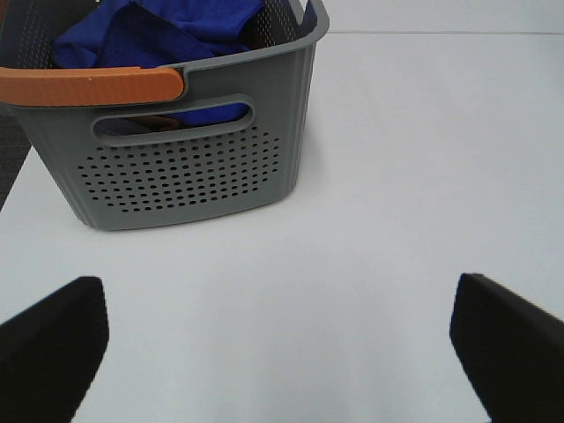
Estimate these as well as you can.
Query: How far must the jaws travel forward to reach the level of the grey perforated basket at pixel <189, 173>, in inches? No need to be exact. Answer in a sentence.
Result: The approach depth from the fingertips to the grey perforated basket at pixel <189, 173> is about 10 in.
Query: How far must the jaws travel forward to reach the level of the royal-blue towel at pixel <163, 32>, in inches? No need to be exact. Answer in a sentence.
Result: The approach depth from the fingertips to the royal-blue towel at pixel <163, 32> is about 15 in.
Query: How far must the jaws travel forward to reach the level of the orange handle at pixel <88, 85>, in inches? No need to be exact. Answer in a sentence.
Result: The approach depth from the fingertips to the orange handle at pixel <88, 85> is about 8 in.
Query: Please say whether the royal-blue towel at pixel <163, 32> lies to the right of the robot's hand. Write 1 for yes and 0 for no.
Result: 0
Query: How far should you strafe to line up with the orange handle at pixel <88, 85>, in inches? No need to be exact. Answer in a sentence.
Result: The lateral shift required before the jaws line up with the orange handle at pixel <88, 85> is 5 in left.
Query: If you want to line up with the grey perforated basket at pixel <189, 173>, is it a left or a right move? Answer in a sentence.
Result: The side of the gripper that the grey perforated basket at pixel <189, 173> is on is the left.
